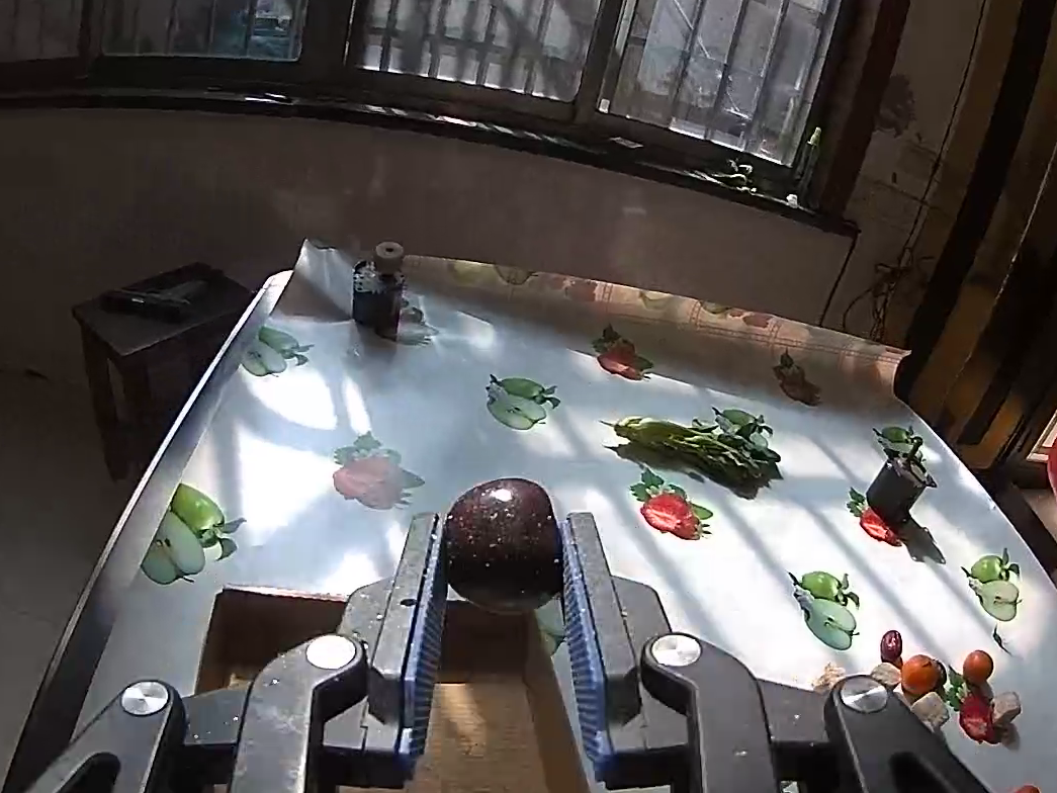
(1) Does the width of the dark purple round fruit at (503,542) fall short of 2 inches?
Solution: yes
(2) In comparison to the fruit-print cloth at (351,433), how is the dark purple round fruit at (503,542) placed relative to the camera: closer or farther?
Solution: closer
